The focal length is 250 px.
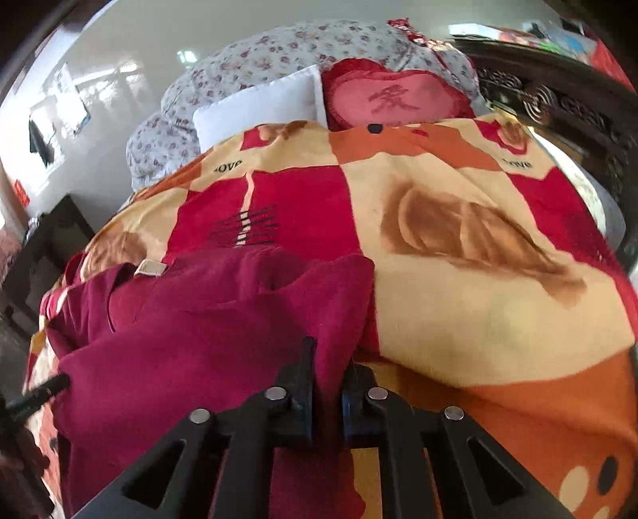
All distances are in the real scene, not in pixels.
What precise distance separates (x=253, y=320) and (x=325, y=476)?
0.088 m

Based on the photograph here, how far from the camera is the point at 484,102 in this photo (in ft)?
1.829

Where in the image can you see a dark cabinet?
(44, 248)

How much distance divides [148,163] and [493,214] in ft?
3.324

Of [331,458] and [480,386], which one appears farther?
[480,386]

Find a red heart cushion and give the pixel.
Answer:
(395, 98)

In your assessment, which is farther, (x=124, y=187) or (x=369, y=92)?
(x=124, y=187)

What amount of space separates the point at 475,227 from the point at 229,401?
9.96 inches

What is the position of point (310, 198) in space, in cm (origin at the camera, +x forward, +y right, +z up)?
(26.5, -1.1, 9.5)

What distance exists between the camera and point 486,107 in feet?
1.804

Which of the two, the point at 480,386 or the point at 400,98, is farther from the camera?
the point at 400,98

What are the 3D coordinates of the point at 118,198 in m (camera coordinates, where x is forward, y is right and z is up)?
(1.076, -1.258, 0.525)

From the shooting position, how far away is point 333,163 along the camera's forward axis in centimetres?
31.4

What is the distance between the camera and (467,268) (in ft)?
0.510

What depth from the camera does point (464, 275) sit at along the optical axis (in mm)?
147

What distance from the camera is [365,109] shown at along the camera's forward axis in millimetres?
516

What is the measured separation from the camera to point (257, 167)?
1.053 feet

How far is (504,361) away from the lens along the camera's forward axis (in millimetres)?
114
